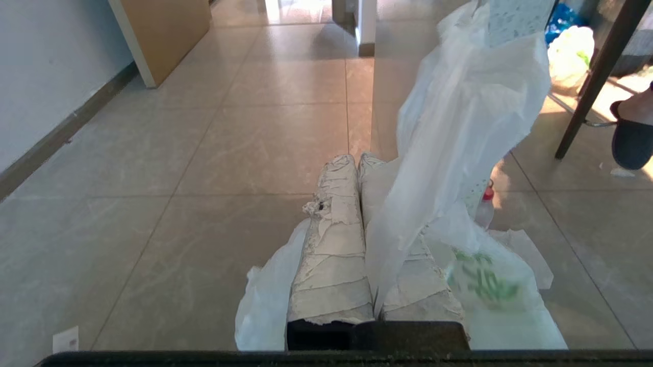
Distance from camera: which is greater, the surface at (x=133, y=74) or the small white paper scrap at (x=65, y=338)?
the surface at (x=133, y=74)
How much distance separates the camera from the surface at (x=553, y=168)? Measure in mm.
1171 mm
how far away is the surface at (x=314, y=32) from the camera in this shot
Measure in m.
2.322 m
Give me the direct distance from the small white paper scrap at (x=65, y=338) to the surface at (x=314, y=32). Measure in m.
2.179 m
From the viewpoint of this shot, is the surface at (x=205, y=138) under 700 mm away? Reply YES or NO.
NO
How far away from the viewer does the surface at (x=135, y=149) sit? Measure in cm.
133.9 cm
